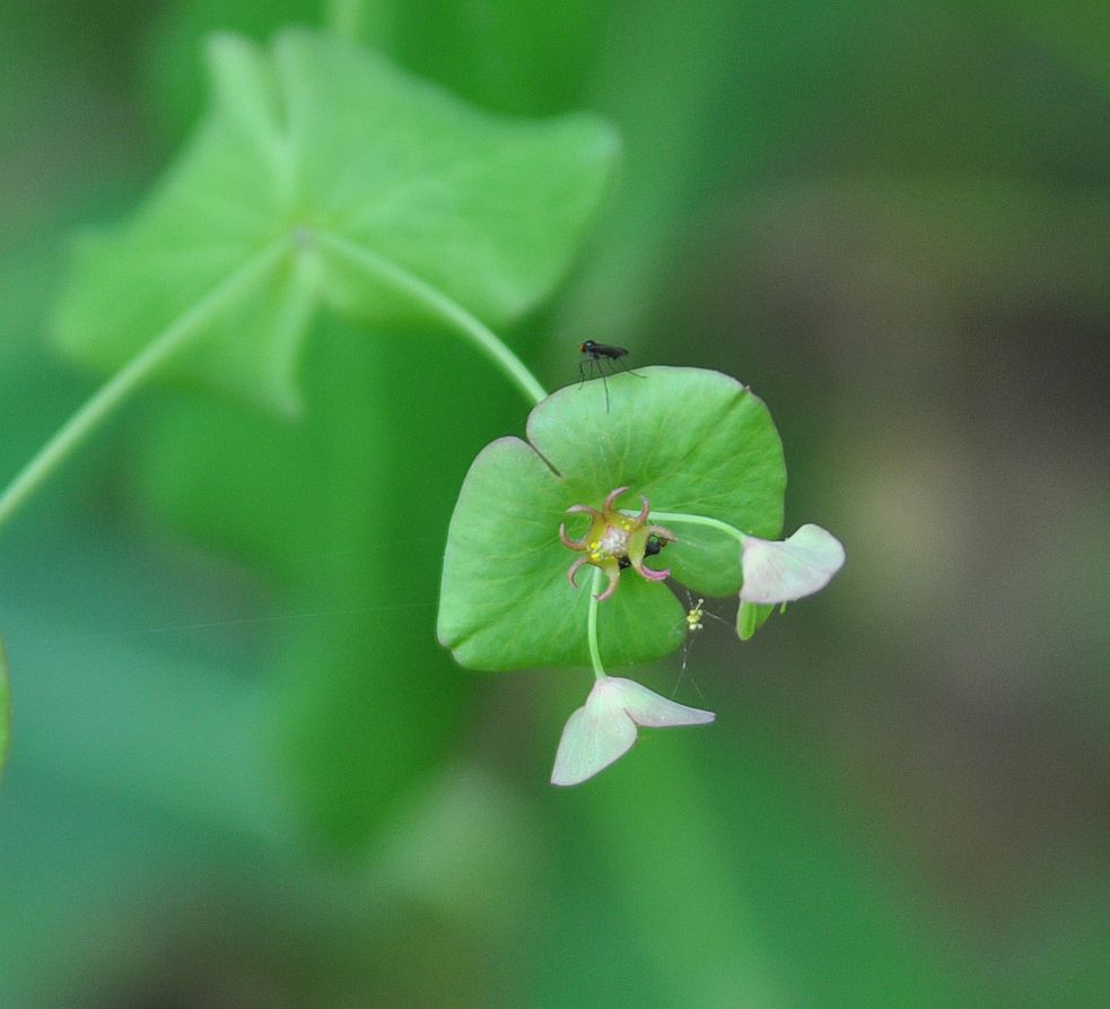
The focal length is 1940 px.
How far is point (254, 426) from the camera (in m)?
0.181
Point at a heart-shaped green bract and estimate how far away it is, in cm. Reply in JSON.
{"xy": [349, 191], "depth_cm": 13.3}
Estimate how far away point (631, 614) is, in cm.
9.8
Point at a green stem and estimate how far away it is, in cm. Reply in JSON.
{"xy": [442, 311], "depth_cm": 12.0}
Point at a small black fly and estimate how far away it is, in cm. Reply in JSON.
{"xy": [597, 358], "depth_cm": 10.8}
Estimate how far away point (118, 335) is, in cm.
13.9
